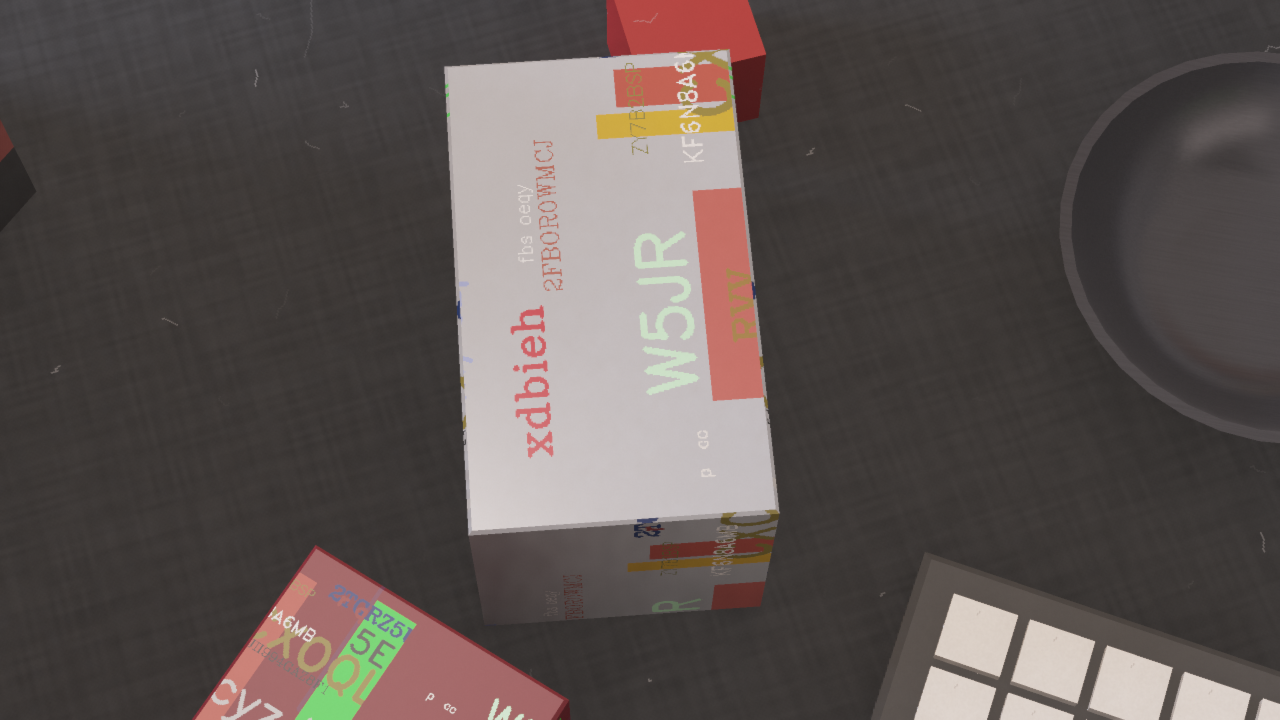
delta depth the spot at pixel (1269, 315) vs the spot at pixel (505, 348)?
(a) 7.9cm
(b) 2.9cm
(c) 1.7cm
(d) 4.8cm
(a) 7.9cm
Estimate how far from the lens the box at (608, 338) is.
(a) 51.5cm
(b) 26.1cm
(a) 51.5cm
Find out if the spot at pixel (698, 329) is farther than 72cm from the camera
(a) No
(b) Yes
(a) No
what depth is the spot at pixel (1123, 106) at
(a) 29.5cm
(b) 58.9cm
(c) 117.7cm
(b) 58.9cm
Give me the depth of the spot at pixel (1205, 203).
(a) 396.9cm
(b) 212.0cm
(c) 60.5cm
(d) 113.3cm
(c) 60.5cm
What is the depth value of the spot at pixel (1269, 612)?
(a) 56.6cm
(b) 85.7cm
(a) 56.6cm
